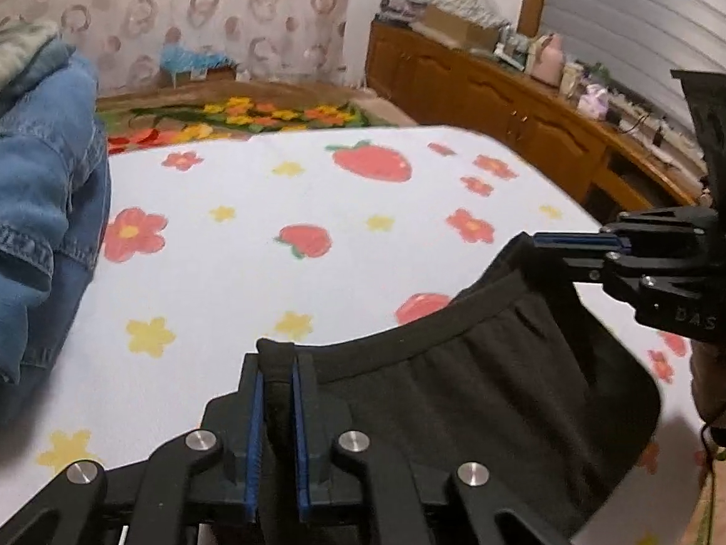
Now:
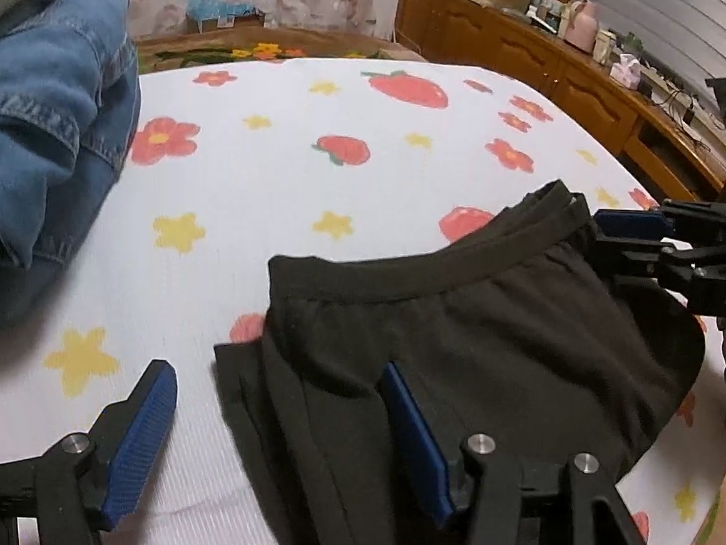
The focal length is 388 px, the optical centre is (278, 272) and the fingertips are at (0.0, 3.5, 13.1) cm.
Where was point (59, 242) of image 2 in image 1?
[42, 350]
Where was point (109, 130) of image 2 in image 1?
[81, 231]
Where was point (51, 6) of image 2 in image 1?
[20, 102]
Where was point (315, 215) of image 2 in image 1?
[277, 316]
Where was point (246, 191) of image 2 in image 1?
[212, 292]
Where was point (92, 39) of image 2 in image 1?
[59, 148]
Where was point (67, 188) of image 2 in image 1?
[45, 301]
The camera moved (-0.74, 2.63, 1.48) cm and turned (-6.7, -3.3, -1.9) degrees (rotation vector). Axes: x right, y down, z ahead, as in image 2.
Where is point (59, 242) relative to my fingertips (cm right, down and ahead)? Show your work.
Same point in image 1: (42, 350)
Lens distortion: too large to triangulate
Depth by eye: about 14.1 cm
Right of the camera: about -9.0 cm
Down from the camera: about -1.2 cm
Offset = (right, down, depth) - fingertips = (-9.0, -1.2, 14.1) - (0.0, 3.5, 13.1) = (-9.0, -4.7, 1.0) cm
Between the fingers? no
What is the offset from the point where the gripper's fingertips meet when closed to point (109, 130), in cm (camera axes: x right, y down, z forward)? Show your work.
Same point in image 1: (81, 231)
Lens distortion: too large to triangulate
Depth by eye: about 17.8 cm
Right of the camera: about -8.8 cm
Down from the camera: about -7.4 cm
Offset = (right, down, depth) - fingertips = (-8.8, -7.4, 17.8) - (0.0, 3.5, 13.1) = (-8.8, -10.9, 4.7) cm
Between the fingers? no
